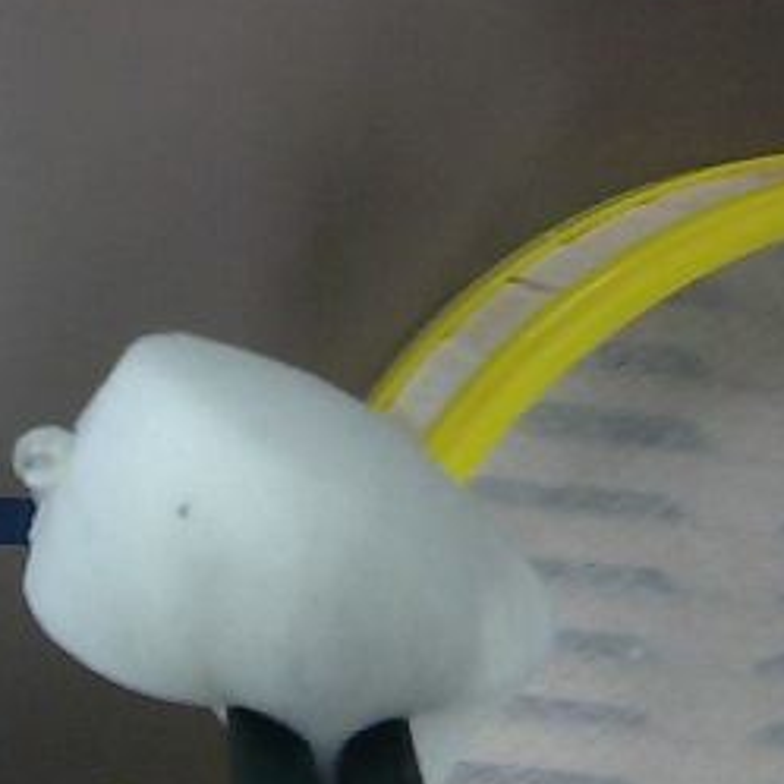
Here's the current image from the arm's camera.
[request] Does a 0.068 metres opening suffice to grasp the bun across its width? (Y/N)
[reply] Y
